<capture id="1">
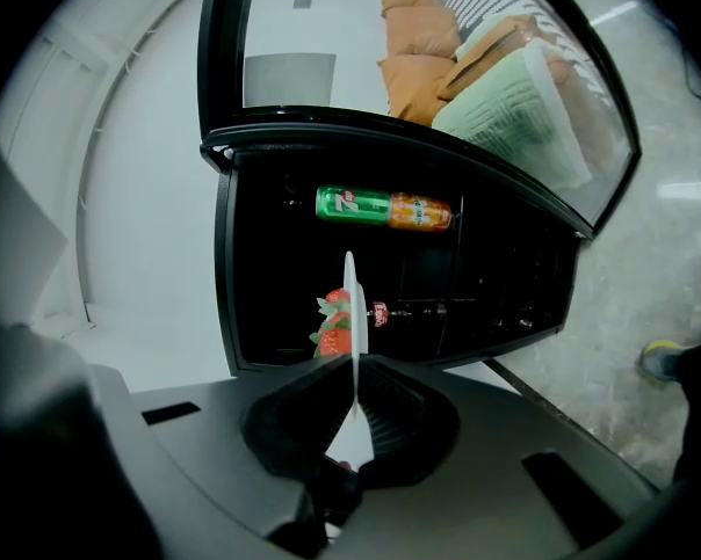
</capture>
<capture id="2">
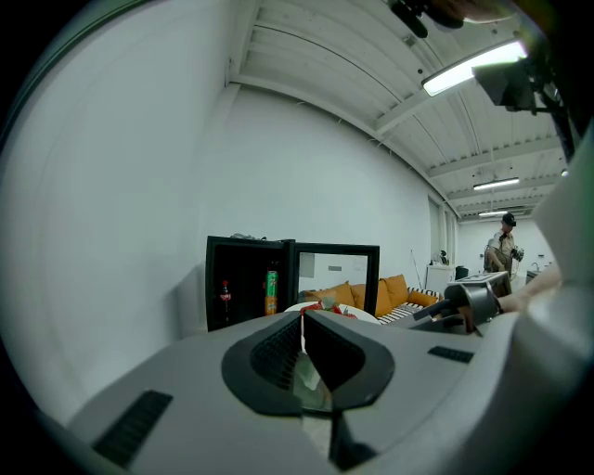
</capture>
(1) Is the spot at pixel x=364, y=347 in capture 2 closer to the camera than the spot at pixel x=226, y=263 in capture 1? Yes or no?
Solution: yes
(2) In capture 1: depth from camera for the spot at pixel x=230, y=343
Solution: roughly 21.9 centimetres
